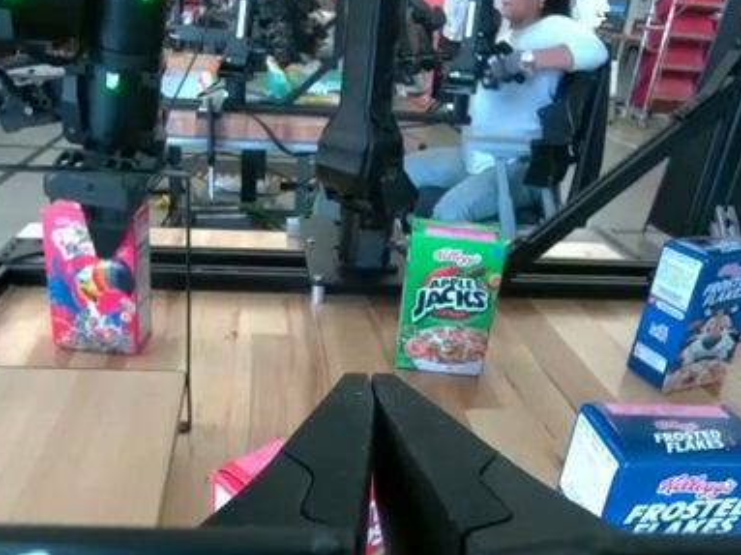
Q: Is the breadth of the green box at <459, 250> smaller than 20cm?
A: yes
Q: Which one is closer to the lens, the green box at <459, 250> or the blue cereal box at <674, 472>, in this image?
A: blue cereal box
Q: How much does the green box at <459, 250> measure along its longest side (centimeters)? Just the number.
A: 12.7
